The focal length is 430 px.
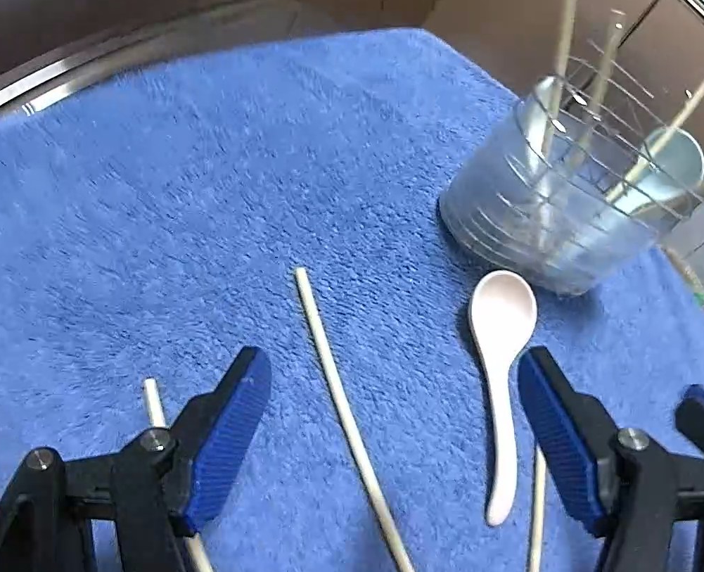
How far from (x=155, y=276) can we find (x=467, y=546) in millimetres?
206

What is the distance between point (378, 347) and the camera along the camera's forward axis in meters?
0.23

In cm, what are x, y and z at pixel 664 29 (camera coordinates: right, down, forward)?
(70.8, -57.0, 65.8)

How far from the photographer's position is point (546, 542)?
0.654 ft

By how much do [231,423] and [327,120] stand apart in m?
0.26

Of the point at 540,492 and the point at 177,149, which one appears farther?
the point at 177,149

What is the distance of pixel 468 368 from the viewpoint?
242 millimetres

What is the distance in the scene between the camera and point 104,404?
0.16 m

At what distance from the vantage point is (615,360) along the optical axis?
29.3cm

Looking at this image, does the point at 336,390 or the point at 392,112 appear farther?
the point at 392,112

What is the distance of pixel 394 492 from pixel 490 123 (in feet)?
1.16

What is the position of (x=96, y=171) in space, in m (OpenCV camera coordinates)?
(-0.148, -0.060, 0.210)

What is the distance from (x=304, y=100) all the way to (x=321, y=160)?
0.06m

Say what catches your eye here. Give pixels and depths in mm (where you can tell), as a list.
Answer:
- blue towel (119, 200): 209 mm
- pale pink spoon (500, 368): 238 mm
- wire utensil holder (570, 200)

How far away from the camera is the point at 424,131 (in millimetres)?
341

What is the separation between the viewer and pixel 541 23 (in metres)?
0.83

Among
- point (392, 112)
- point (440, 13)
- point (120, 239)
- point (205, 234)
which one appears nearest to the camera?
point (120, 239)

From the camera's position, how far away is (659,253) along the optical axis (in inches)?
15.92
